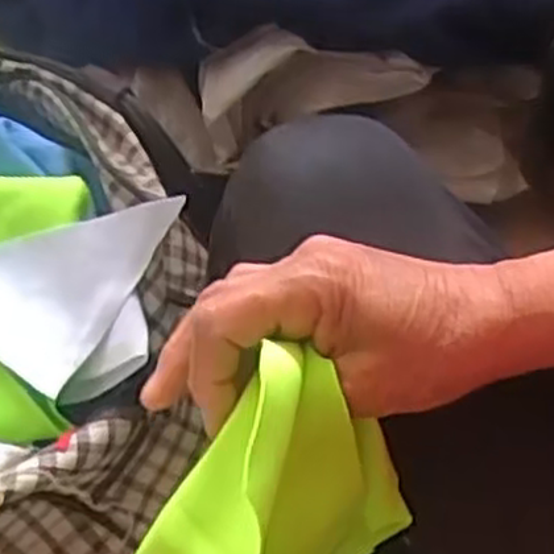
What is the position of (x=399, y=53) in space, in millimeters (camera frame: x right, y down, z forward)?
(96, -176, 701)

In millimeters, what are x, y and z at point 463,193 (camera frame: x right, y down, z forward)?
(170, -75, 818)

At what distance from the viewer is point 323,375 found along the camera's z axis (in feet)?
1.076

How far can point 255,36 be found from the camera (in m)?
0.725

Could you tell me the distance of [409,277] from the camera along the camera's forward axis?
1.104 feet

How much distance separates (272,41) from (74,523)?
379mm

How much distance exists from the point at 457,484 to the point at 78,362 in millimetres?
231

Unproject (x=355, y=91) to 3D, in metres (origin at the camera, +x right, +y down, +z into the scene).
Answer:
(0.064, -0.153, 0.740)

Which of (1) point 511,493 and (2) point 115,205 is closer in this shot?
(1) point 511,493

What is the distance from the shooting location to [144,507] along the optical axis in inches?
22.04

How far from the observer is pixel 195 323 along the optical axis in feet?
1.054

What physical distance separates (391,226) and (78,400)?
0.217 meters

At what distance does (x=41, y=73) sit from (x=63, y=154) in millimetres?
69

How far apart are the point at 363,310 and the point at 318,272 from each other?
0.021m

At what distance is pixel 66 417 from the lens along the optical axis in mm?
534

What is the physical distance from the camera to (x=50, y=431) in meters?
0.523

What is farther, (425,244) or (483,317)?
(425,244)

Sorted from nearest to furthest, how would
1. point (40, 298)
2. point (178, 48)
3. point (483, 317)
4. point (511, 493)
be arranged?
1. point (483, 317)
2. point (511, 493)
3. point (40, 298)
4. point (178, 48)

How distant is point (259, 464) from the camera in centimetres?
28.8

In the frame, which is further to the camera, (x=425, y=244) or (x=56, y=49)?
(x=56, y=49)

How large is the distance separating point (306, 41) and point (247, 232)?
12.56 inches

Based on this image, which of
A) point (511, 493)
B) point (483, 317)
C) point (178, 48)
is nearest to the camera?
point (483, 317)

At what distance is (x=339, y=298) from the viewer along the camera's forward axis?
0.319 meters
